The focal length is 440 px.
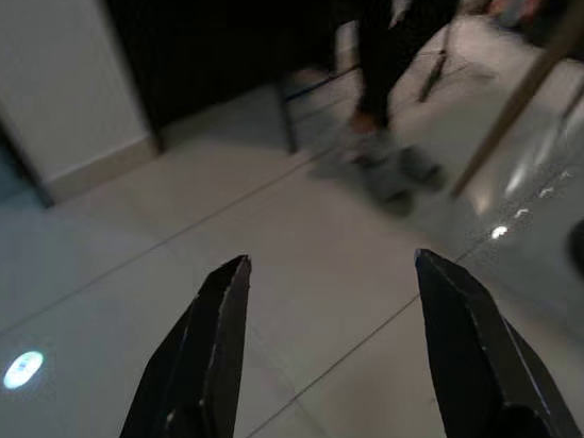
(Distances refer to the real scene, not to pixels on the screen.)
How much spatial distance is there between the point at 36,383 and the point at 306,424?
1.808 ft

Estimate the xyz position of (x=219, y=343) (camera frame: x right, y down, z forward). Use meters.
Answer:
(-0.013, 0.022, 0.077)

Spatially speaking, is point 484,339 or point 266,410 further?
point 266,410

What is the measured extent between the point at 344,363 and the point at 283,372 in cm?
12.7

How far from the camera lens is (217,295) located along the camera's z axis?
89mm

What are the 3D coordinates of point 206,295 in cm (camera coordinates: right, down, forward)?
(-1.8, 1.6, 9.5)

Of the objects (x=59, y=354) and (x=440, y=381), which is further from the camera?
(x=59, y=354)

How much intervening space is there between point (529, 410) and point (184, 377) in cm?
5.3

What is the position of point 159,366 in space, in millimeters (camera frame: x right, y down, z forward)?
(-23, 25, 76)

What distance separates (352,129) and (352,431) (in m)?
0.72

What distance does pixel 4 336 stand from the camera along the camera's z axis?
956 mm

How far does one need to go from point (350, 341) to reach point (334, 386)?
0.329 feet

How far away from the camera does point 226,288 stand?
0.298 feet

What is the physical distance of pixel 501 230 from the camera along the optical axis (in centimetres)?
113.7

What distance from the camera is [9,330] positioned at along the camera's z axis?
966 mm

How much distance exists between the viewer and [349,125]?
3.839 ft

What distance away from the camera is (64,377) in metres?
0.90

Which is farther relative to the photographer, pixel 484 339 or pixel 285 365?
pixel 285 365

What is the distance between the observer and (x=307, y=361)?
35.82 inches

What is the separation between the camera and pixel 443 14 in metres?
1.02

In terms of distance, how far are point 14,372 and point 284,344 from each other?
557 millimetres
